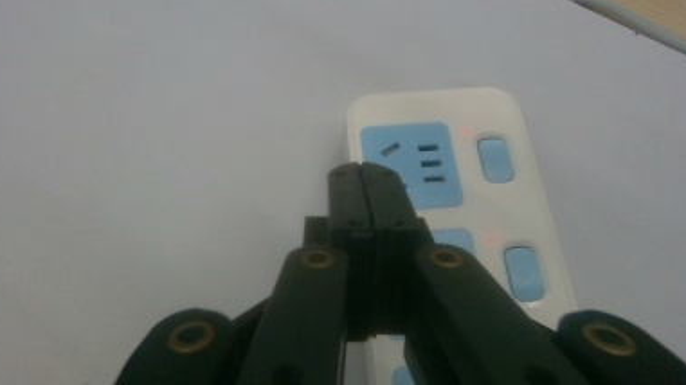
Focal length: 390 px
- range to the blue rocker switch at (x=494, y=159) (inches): 6
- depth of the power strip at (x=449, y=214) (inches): 5
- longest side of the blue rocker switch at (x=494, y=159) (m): 0.02
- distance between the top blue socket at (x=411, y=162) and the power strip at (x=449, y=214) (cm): 2
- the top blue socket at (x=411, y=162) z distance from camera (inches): 6
